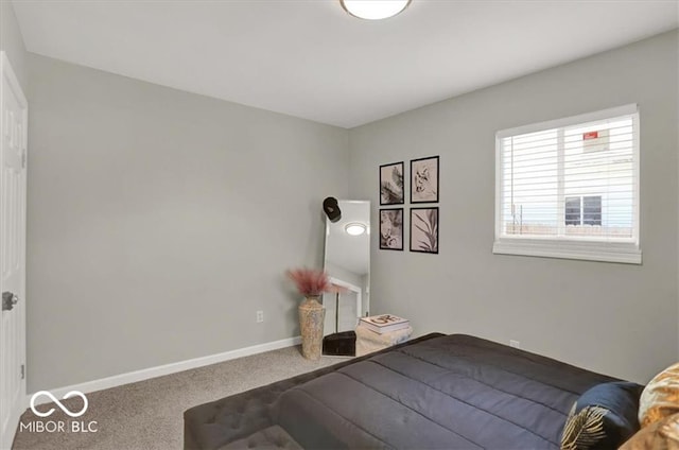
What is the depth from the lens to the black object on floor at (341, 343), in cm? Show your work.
Edge pixels: (322, 343), (356, 343)
Real size across the view ≈ 34.5 cm
Apparent size = 356 - 322 = 34 px
Focal length ≈ 360 px
Distance from the camera = focal length · real size / apparent size = 360 · 34.5 / 34 = 365.3 cm
